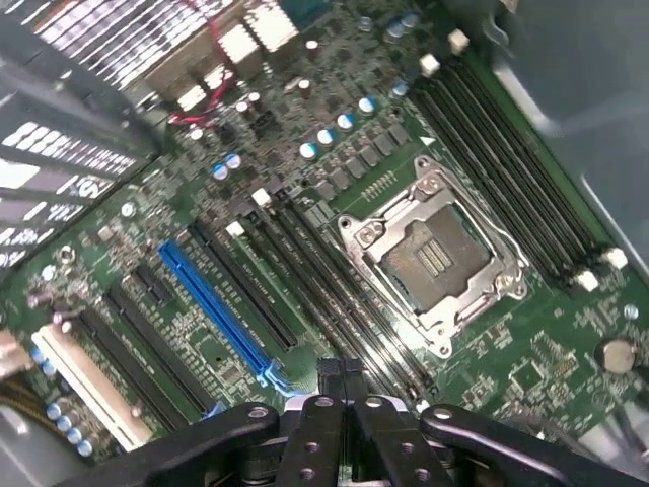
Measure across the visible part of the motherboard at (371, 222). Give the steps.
Physical span ≈ 31.3 cm
Edge pixels: (54, 239), (590, 211)
Span in pixels = √((590 − 54)² + (239 − 211)²) = 537 px
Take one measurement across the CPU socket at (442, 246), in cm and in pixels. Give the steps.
Physical span ≈ 7.4 cm
Edge pixels: (385, 297), (483, 211)
Span in pixels = √((483 − 385)² + (297 − 211)²) = 130 px
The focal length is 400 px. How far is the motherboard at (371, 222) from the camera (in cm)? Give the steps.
Distance from the camera = focal length × physical span / span in pixels = 400 × 31.3 / 537 = 23.3 cm
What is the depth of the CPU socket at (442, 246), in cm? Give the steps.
Distance from the camera = focal length × physical span / span in pixels = 400 × 7.4 / 130 = 22.8 cm
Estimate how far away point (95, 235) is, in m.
0.227
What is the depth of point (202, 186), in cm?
22.7
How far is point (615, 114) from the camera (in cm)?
18.0
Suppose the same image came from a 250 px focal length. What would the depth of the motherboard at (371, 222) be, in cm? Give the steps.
Distance from the camera = focal length × physical span / span in pixels = 250 × 31.3 / 537 = 14.6 cm
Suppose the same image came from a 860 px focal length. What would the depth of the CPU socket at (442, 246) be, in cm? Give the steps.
Distance from the camera = focal length × physical span / span in pixels = 860 × 7.4 / 130 = 49.0 cm
